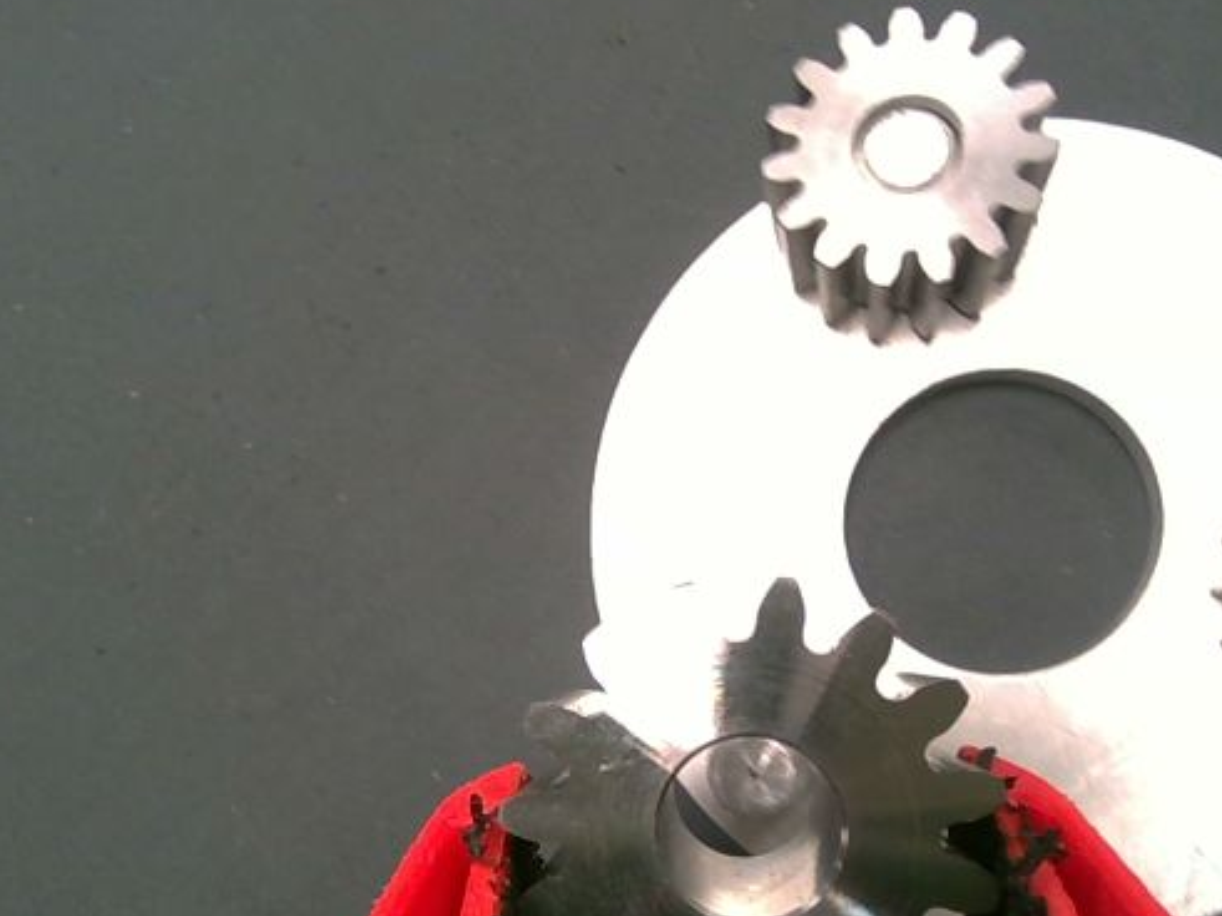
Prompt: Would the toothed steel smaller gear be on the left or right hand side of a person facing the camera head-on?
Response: Left

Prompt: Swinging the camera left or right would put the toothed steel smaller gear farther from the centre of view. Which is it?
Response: Left

